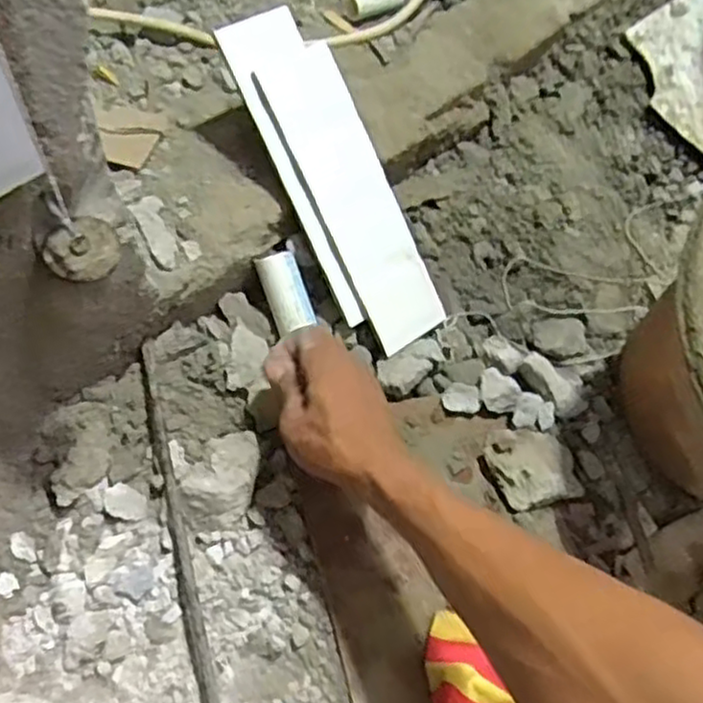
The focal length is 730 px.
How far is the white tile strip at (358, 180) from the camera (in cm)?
60.9
